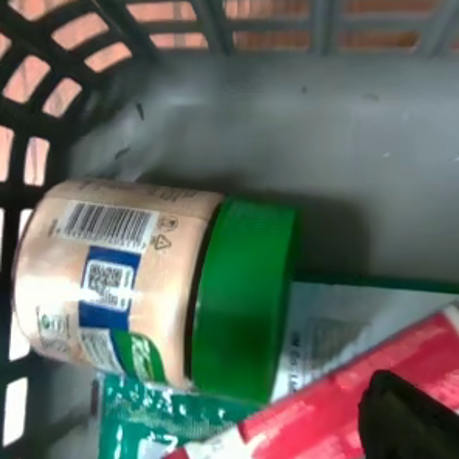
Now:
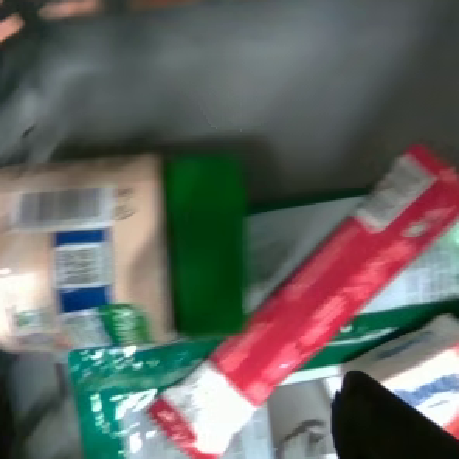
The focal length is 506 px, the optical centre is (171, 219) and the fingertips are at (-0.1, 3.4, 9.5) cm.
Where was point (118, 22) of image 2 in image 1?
[226, 61]
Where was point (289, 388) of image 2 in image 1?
out of view
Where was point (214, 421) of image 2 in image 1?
out of view
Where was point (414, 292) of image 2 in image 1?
out of view
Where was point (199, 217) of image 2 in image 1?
[233, 267]
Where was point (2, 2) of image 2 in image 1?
[107, 27]
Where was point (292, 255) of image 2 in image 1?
[360, 339]
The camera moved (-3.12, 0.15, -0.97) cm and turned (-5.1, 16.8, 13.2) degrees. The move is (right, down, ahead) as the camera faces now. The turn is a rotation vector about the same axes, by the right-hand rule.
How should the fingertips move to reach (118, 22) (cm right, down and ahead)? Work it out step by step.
Match in image 1: (226, 61)
Lens distortion: small
Without the rotation = (226, 61) rotated by (5.1, -16.8, -13.2) degrees = (31, 15)
Parallax in x = 31 − 118 = -87 px
Pixels from centre = 31 − 171 = -140 px
Depth = (focal length × move right − pixels from centre × move ahead) / parallax = (506 × (-3.12) − (-140) × (-0.97)) / (-87) = (-1578.72 − 135.8) / (-87) = -1714.52 / (-87) = 19.7 cm
Right of the camera = (x − centre x) × depth / focal length = (118 − 171) × 19.7 / 506 = -2.1 cm
Down from the camera = (y − centre y) × depth / focal length = (22 − 219) × 19.7 / 506 = -7.7 cm
Offset = (right, down, depth) − fingertips = (-2.1, -7.7, 19.7) − (-0.1, 3.4, 9.5) = (-2.0, -11.1, 10.2) cm
Between the fingers? no
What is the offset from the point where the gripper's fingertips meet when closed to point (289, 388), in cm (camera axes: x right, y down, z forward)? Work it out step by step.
Match in image 1: out of view, so can't triangulate
Estimated depth ≈ 21.3 cm
Right of the camera = (x − centre x) × depth / focal length = (289 − 171) × 21.3 / 506 = 5.0 cm
Down from the camera = (y − centre y) × depth / focal length = (388 − 219) × 21.3 / 506 = 7.1 cm
Offset = (right, down, depth) − fingertips = (5.0, 7.1, 21.3) − (-0.1, 3.4, 9.5) = (5.1, 3.7, 11.8) cm
Between the fingers? no
